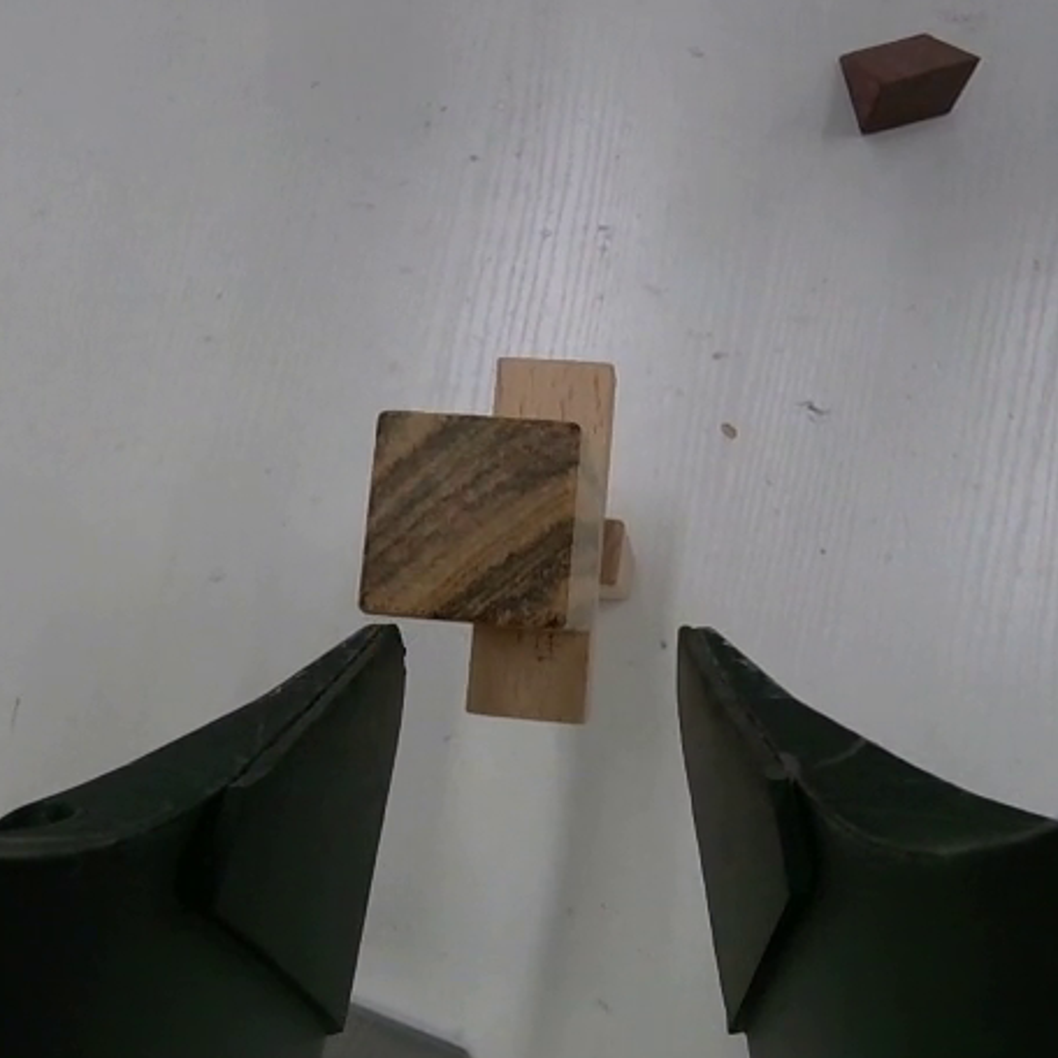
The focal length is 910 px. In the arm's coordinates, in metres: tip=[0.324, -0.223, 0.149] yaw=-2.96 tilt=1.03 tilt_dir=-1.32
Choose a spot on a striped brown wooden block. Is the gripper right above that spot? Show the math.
Striped brown wooden block: at (476, 541)
Where the gripper would land: (532, 647)
Error right in the picture: about -0.004 m
Error up in the picture: about 0.014 m
Picture right, in the arm's axes = (cos(yaw), sin(yaw)) = (cos(-2.96), sin(-2.96)) = (-0.984, -0.181)
Picture up, in the arm's axes = (-sin(yaw), cos(yaw)) = (0.181, -0.984)
Move = error right * picture right + error up * picture up = -0.004 * (-0.984, -0.181) + 0.014 * (0.181, -0.984) = (0.006, -0.013) m
New position = tip + move = (0.324, -0.223) + (0.006, -0.013) = (0.330, -0.236) m
Length of the move = sqrt(0.006^2 + (-0.013)^2) = 0.014 m
Lined up (within 0.02 m)? 0.014 < 0.02, so yes
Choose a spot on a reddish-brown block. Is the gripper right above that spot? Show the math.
Reddish-brown block: at (903, 82)
Where the gripper would land: (532, 647)
Error right in the picture: about 0.096 m
Error up in the picture: about 0.172 m
Picture right, in the arm's axes = (cos(yaw), sin(yaw)) = (cos(-2.96), sin(-2.96)) = (-0.984, -0.181)
Picture up, in the arm's axes = (-sin(yaw), cos(yaw)) = (0.181, -0.984)
Move = error right * picture right + error up * picture up = 0.096 * (-0.984, -0.181) + 0.172 * (0.181, -0.984) = (-0.063, -0.187) m
New position = tip + move = (0.324, -0.223) + (-0.063, -0.187) = (0.261, -0.410) m
Length of the move = sqrt((-0.063)^2 + (-0.187)^2) = 0.197 m
Lined up (within 0.02 m)? 0.197 >= 0.02, so no
